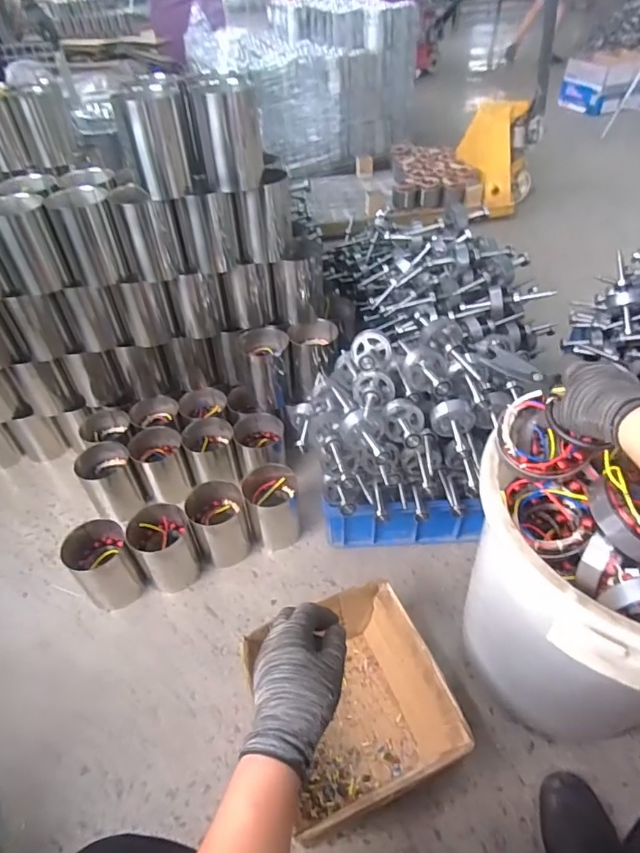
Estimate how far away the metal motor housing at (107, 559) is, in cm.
104.4
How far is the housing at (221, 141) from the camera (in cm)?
96.9
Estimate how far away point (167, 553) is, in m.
1.003
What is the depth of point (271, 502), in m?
1.057
